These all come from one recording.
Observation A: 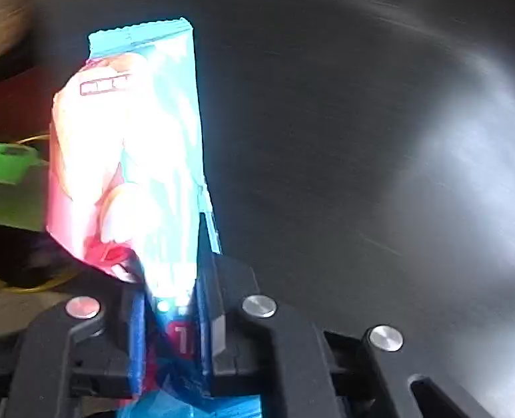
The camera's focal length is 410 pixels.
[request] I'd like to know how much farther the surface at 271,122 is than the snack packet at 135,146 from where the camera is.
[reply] 159 mm
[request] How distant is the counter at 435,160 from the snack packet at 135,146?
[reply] 211 mm
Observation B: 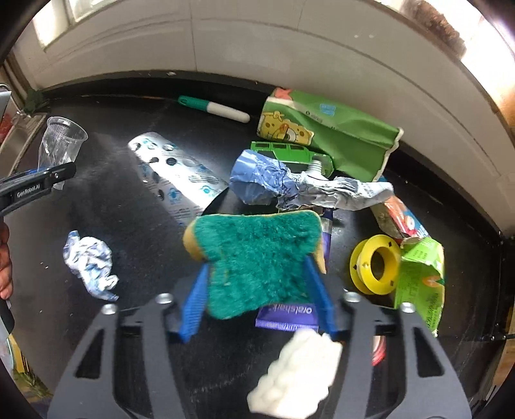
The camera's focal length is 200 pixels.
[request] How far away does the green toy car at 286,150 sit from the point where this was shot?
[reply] 163 mm
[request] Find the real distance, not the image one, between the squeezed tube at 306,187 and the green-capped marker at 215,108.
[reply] 149 mm
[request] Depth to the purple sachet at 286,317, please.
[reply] 136 mm
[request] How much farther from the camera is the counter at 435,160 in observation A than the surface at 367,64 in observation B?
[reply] 123 mm
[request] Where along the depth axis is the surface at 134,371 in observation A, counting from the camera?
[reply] 68 mm
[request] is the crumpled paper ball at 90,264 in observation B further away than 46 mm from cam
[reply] Yes
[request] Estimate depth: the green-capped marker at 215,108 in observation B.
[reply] 199 mm
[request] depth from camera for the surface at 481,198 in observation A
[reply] 236 mm
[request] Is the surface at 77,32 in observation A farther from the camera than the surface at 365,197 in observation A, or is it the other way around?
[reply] The surface at 77,32 in observation A
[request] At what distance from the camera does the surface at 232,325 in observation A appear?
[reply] 81 mm
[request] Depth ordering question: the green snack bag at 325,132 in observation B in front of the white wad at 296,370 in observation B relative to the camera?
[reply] No
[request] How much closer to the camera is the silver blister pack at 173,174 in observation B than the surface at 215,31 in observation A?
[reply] 123 mm
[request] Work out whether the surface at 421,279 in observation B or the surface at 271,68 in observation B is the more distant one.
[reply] The surface at 271,68 in observation B
